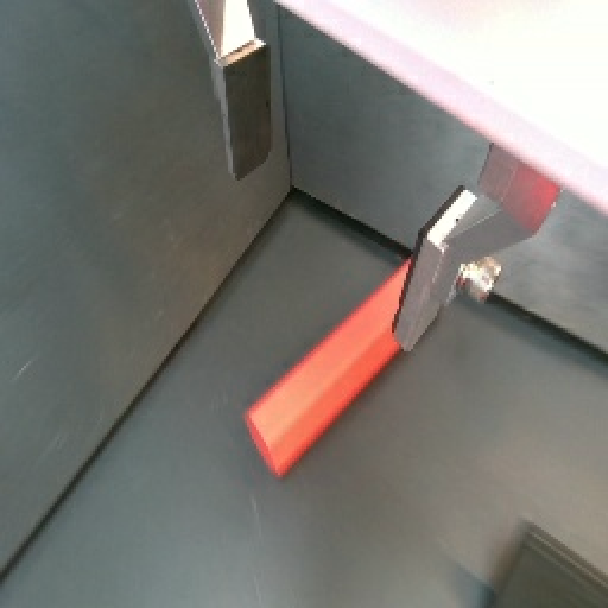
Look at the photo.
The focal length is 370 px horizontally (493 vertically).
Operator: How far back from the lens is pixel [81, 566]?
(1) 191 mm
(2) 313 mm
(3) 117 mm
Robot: (1)
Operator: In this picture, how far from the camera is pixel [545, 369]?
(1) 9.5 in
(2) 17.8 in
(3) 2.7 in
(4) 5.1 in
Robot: (1)
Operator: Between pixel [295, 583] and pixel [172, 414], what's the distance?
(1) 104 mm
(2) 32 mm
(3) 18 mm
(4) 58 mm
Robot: (1)
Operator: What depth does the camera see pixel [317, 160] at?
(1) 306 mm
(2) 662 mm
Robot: (1)
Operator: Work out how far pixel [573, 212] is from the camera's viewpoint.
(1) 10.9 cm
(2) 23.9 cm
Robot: (2)
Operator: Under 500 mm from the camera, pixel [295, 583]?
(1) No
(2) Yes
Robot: (2)
